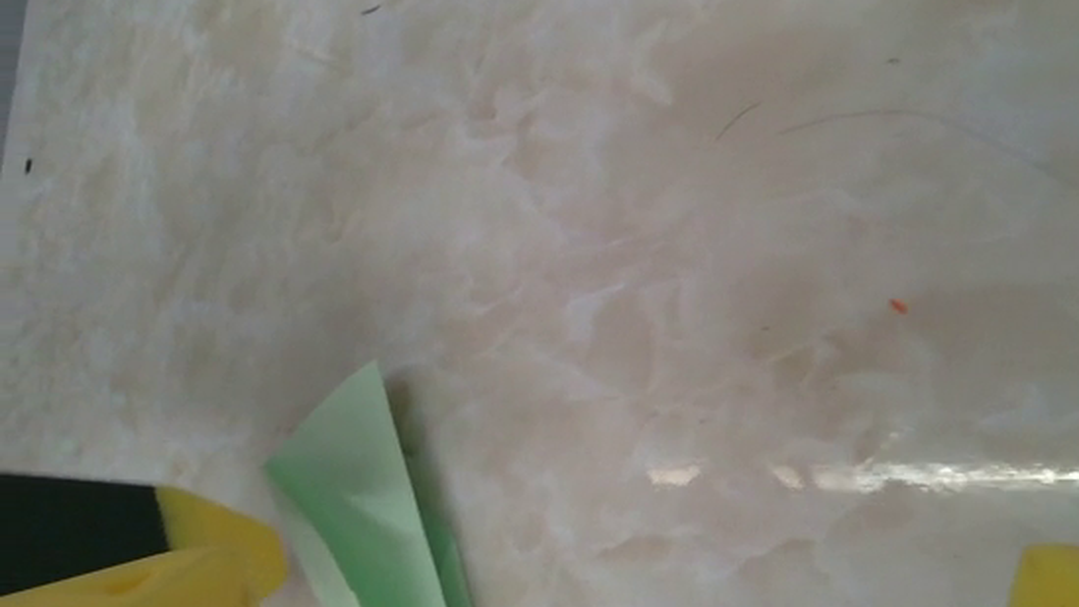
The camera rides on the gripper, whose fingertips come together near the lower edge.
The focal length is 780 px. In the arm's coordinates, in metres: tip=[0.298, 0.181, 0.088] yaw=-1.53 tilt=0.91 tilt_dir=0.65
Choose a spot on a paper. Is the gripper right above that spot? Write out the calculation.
Paper: pixel (382, 566)
Going straight down, the gripper lands at: (870, 544)
Gap right in the picture ≈ -0.157 m
Gap up in the picture ≈ -0.012 m
Picture right, in the arm's axes = (cos(yaw), sin(yaw)) = (cos(-1.53), sin(-1.53)) = (0.041, -0.999)
Picture up, in the arm's axes = (-sin(yaw), cos(yaw)) = (0.999, 0.041)
Move = gap right × picture right + gap up × picture up = -0.157 × (0.041, -0.999) + (-0.012) × (0.999, 0.041) = (-0.018, 0.156) m
Goal = tip + move = (0.298, 0.181) + (-0.018, 0.156) = (0.280, 0.337) m
Length of the move = √((-0.018)² + 0.156²) = 0.157 m
Lined up (within 0.02 m)? 0.157 ≥ 0.02, so no
